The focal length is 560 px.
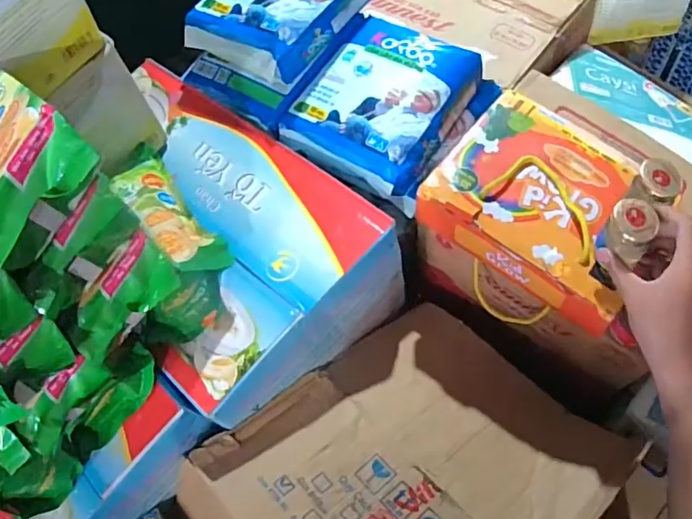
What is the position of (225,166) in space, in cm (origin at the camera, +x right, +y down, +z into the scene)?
(-14.8, -11.5, 67.4)

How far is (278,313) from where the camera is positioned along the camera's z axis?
22.35 inches

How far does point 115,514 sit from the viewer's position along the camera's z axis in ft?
1.708

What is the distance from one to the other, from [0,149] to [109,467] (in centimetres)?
35.1

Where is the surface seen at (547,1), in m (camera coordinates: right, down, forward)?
(0.318, -0.425, 0.797)

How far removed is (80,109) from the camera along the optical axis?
1.784 ft

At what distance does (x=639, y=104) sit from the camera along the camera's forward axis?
0.769 meters

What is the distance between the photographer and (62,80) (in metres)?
0.521

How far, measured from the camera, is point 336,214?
0.609 meters

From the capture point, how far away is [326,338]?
626mm

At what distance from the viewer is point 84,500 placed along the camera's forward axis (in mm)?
504

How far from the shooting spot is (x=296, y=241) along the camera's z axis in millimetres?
606

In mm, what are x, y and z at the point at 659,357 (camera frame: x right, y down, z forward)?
(276, 83, 433)

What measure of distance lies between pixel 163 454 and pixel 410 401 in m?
0.290
